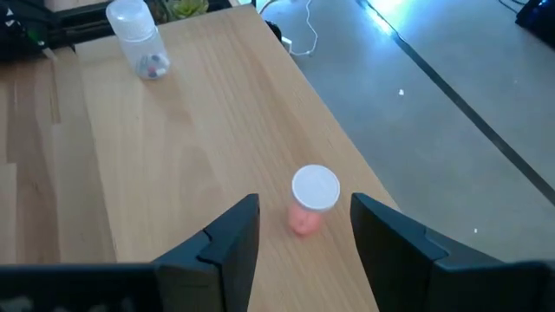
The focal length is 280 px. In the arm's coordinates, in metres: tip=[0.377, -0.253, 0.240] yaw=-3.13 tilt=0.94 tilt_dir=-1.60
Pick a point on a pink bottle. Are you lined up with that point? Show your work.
Pink bottle: pixel (315, 185)
Where the gripper would land, going straight down: (291, 263)
Gap right in the picture ~ 0.008 m
Gap up in the picture ~ 0.027 m
Picture right, in the arm's axes = (cos(yaw), sin(yaw)) = (cos(-3.13), sin(-3.13)) = (-1.000, -0.012)
Picture up, in the arm's axes = (-sin(yaw), cos(yaw)) = (0.012, -1.000)
Move = gap right * picture right + gap up * picture up = 0.008 * (-1.000, -0.012) + 0.027 * (0.012, -1.000) = (-0.008, -0.027) m
New position = tip + move = (0.377, -0.253) + (-0.008, -0.027) = (0.369, -0.280) m
Length of the move = sqrt((-0.008)**2 + (-0.027)**2) = 0.028 m
Lined up (within 0.02 m)? 0.028 >= 0.02, so no
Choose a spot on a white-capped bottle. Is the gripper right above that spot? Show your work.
White-capped bottle: pixel (147, 66)
Where the gripper would land, going straight down: (291, 263)
Gap right in the picture ~ -0.132 m
Gap up in the picture ~ 0.168 m
Picture right, in the arm's axes = (cos(yaw), sin(yaw)) = (cos(-3.13), sin(-3.13)) = (-1.000, -0.012)
Picture up, in the arm's axes = (-sin(yaw), cos(yaw)) = (0.012, -1.000)
Move = gap right * picture right + gap up * picture up = -0.132 * (-1.000, -0.012) + 0.168 * (0.012, -1.000) = (0.134, -0.166) m
New position = tip + move = (0.377, -0.253) + (0.134, -0.166) = (0.511, -0.419) m
Length of the move = sqrt(0.134**2 + (-0.166)**2) = 0.213 m
Lined up (within 0.02 m)? 0.213 >= 0.02, so no
